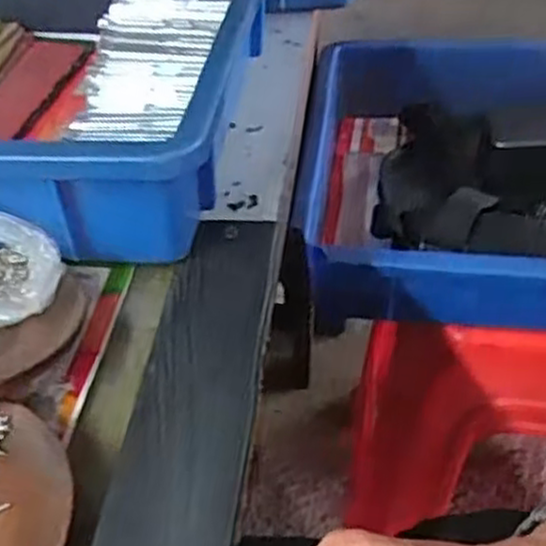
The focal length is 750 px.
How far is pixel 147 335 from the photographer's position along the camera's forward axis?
358 millimetres

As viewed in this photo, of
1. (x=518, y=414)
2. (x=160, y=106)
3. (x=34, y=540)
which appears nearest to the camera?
(x=34, y=540)

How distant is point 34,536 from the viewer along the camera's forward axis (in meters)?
0.268

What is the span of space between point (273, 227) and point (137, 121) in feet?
0.439

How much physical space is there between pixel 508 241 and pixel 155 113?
0.824ft

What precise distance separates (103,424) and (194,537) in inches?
2.75

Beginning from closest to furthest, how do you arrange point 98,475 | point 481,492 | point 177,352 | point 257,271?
point 98,475 → point 177,352 → point 257,271 → point 481,492

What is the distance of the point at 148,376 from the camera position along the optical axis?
1.070 feet

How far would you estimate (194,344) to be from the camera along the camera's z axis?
1.098 ft

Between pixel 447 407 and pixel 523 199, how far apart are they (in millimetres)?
192

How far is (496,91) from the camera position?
2.342 feet

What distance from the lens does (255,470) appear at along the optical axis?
3.352ft

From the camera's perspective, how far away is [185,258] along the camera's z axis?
0.377 m

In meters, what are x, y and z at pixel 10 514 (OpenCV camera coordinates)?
(-0.101, 0.093, 0.279)

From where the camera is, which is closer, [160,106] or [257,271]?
[257,271]

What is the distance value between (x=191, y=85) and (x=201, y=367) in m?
0.236

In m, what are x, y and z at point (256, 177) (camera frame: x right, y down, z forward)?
(-0.011, -0.057, 0.451)

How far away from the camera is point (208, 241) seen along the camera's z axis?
0.389 metres

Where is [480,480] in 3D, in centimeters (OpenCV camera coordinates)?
(27.3, 27.6, 102.1)

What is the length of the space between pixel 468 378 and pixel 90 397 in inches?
12.85

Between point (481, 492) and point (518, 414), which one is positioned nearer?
point (518, 414)

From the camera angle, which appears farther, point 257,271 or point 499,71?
point 499,71

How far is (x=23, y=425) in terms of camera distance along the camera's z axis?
30.3 centimetres
